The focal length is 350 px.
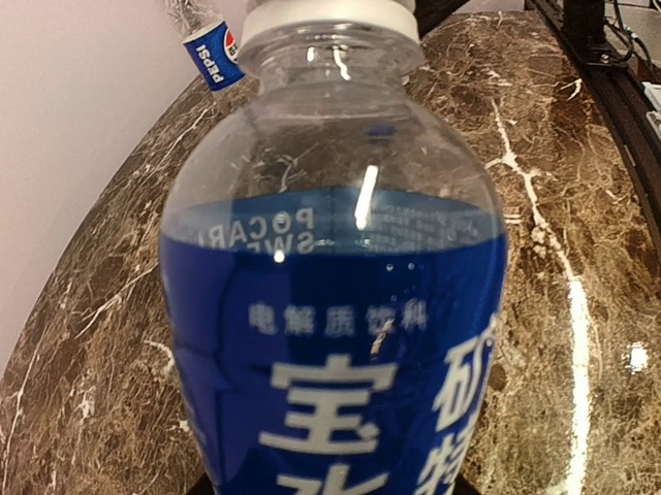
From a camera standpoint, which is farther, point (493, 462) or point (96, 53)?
point (96, 53)

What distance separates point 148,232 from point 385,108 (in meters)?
0.390

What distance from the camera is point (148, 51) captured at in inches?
23.92

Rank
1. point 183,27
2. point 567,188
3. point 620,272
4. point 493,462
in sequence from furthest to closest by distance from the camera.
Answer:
point 183,27 → point 567,188 → point 620,272 → point 493,462

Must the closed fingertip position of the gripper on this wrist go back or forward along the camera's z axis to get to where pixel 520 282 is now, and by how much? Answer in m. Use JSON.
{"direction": "forward", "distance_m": 0.117}

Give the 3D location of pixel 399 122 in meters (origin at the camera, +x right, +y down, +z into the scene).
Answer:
(0.015, -0.024, 0.063)

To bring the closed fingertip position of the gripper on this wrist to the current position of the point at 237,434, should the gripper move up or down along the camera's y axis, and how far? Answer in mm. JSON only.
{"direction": "up", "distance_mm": 24}

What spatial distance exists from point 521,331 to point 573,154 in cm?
17.8

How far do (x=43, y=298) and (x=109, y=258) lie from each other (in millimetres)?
154

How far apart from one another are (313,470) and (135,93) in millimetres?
748

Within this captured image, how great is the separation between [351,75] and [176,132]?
0.555 metres

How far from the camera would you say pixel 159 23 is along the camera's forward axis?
62.3 cm

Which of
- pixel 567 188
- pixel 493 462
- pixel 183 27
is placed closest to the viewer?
pixel 493 462

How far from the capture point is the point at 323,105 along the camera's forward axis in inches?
2.53

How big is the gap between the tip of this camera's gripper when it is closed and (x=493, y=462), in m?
0.126

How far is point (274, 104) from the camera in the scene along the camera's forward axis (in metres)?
0.065

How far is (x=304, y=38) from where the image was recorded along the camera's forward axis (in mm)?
63

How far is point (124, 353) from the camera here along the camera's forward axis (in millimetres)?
288

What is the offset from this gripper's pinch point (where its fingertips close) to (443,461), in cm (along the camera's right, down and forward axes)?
(2.0, -1.5, -3.8)

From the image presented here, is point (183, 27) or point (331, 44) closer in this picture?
point (331, 44)

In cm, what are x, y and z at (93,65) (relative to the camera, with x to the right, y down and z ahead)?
(-42.0, -33.7, 49.7)

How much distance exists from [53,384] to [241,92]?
1.383 feet

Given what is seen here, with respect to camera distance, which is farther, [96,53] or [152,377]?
[96,53]

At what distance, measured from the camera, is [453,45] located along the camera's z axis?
16.70 inches

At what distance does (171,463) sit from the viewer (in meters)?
0.210

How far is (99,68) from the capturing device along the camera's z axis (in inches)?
20.09

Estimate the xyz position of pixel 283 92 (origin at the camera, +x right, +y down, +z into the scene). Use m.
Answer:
(-0.008, -0.031, 0.066)
